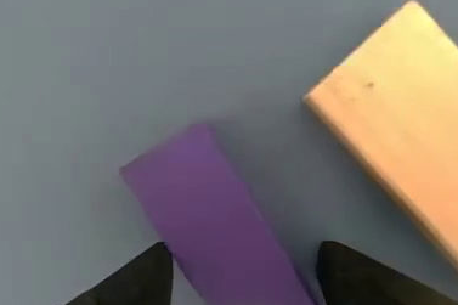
Are your fingers closer to the salmon-orange bar at (450, 169) or the purple bar at (225, 254)? Tell me briefly.
Answer:
I'd say the purple bar.
